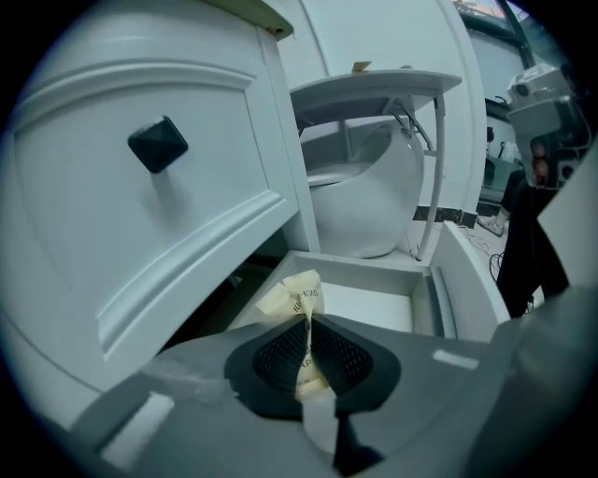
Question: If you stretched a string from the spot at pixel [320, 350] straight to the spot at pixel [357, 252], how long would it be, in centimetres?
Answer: 57.8 centimetres.

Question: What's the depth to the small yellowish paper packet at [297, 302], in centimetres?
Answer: 10.9 centimetres.

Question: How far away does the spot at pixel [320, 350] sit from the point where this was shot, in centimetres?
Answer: 9.2 centimetres.

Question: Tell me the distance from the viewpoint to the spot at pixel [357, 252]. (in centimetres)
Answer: 61.7 centimetres.

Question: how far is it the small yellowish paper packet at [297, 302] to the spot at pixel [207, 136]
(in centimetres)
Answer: 14.3 centimetres.

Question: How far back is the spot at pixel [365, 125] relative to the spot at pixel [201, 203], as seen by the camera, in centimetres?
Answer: 62.8 centimetres.

